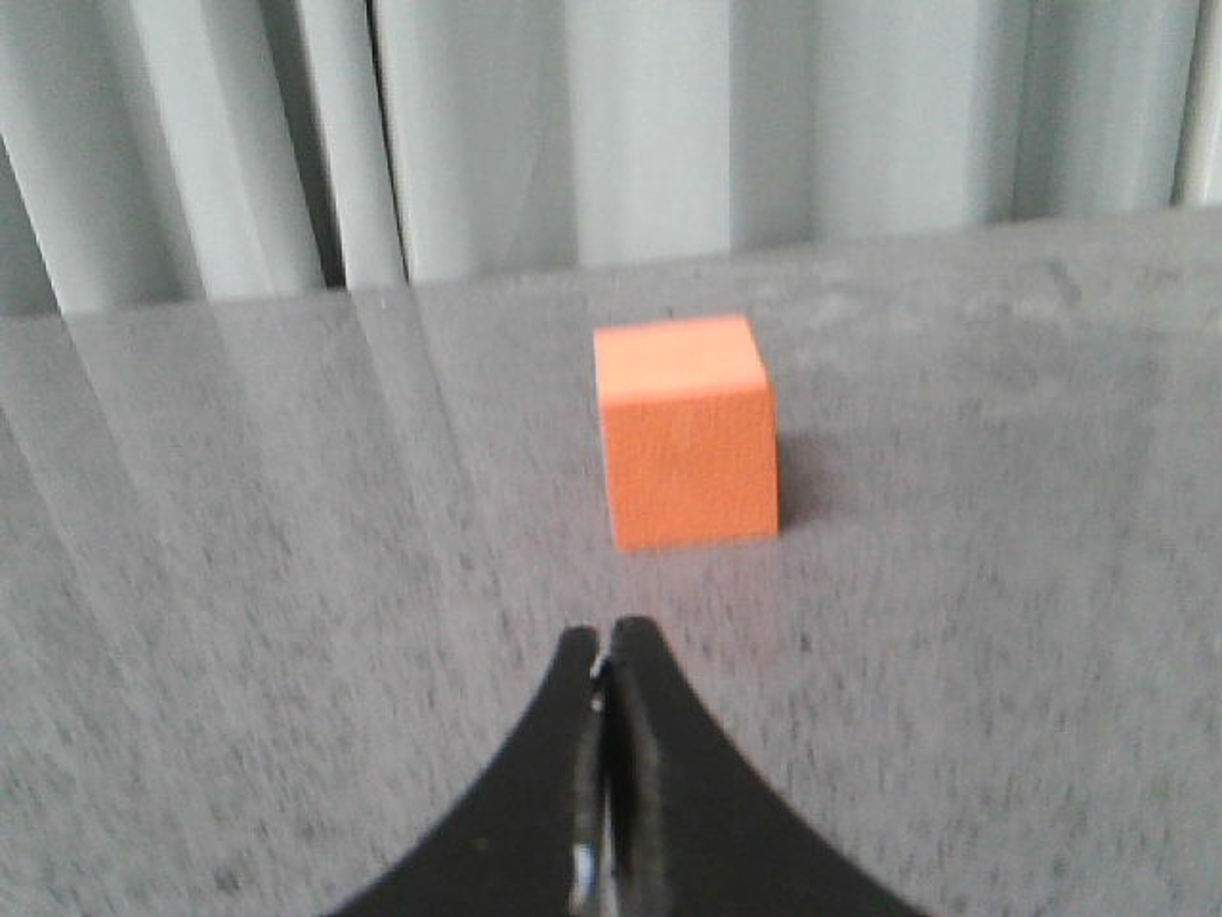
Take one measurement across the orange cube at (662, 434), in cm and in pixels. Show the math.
True size ~ 5.9 cm
Opposite edges: (601, 440), (776, 423)
Apparent size = sqrt((776 - 601)**2 + (440 - 423)**2) = 176 px
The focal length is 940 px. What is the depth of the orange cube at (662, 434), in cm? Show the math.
Depth = focal length * true size / apparent size = 940 * 5.9 / 176 = 31.5 cm
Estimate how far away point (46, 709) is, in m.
0.292
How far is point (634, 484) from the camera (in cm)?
32.6
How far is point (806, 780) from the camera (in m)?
0.238
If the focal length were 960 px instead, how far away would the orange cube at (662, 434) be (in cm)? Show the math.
Depth = focal length * true size / apparent size = 960 * 5.9 / 176 = 32.2 cm
